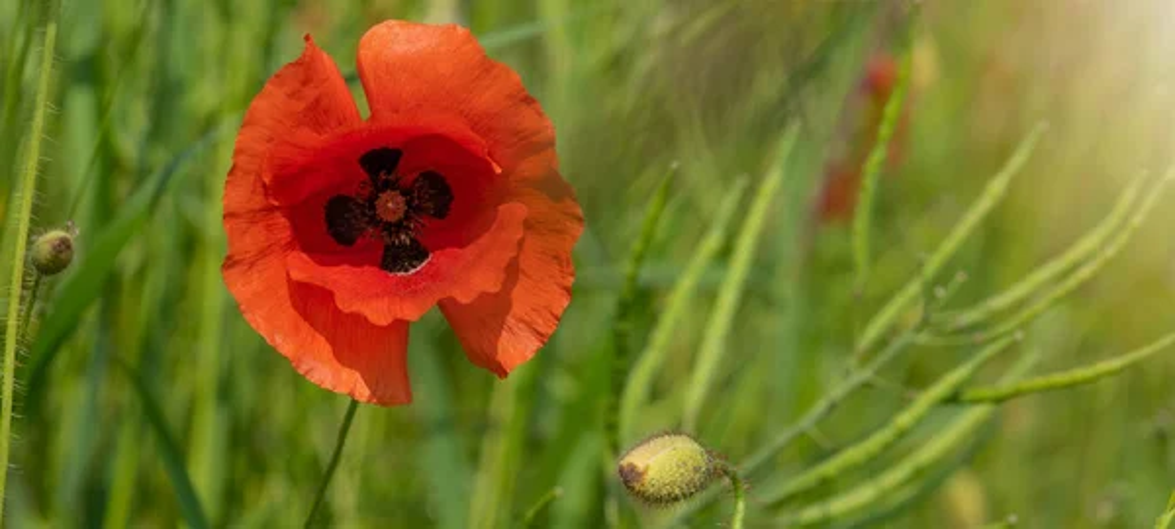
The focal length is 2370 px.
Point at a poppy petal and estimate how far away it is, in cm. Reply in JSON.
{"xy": [273, 241], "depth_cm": 45.9}
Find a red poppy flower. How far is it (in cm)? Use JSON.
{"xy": [400, 210], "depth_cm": 49.9}
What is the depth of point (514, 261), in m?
0.469
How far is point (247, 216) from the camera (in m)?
0.449
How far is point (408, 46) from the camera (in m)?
0.456
